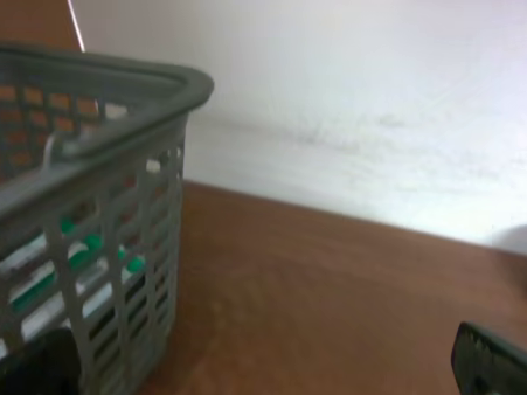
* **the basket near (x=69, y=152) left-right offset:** left 94 millimeters
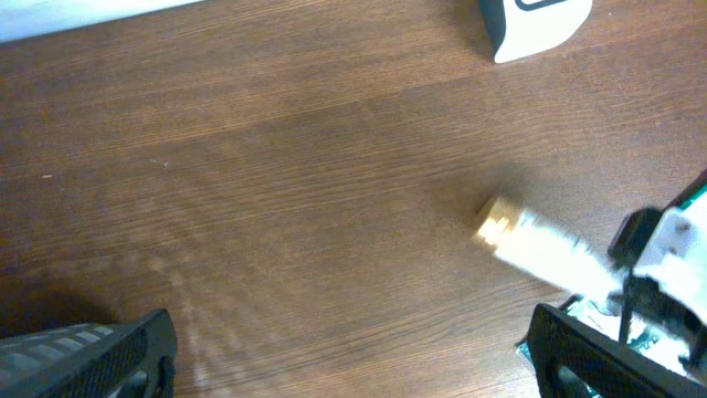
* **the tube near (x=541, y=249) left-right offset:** right 189 millimeters
